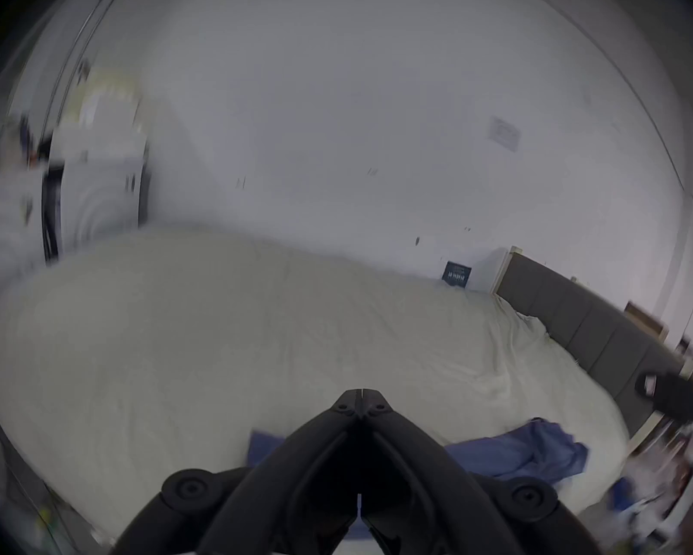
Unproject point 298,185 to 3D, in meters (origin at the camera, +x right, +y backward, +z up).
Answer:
(-0.246, -1.171, 0.461)

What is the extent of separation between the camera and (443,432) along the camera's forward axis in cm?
36.5

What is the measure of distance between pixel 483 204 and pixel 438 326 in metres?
0.894

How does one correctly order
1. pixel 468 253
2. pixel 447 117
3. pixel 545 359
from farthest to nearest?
pixel 468 253 > pixel 447 117 > pixel 545 359

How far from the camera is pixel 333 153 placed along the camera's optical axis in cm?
112.2

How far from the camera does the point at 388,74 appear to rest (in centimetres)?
97.4

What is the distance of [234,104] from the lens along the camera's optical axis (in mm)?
995

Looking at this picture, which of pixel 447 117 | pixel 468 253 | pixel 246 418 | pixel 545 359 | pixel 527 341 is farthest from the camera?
pixel 468 253

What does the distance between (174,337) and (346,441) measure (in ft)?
1.559

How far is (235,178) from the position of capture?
3.728 ft

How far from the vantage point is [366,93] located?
1.014 meters

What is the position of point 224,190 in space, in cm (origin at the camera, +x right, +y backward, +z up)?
(-64.9, -115.4, 46.2)

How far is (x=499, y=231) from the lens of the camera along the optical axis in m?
1.279

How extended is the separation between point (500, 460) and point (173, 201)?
171.0 centimetres

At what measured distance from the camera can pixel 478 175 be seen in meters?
1.164

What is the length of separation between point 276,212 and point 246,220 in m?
0.172

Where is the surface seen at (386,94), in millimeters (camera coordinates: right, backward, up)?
(186, -1016, 935)

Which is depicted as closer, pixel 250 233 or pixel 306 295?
pixel 306 295

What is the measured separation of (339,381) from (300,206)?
3.227ft

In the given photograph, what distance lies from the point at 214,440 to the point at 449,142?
1461 millimetres

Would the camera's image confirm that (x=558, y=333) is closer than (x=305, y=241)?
Yes

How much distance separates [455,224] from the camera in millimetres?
1265

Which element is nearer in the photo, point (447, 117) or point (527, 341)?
point (527, 341)
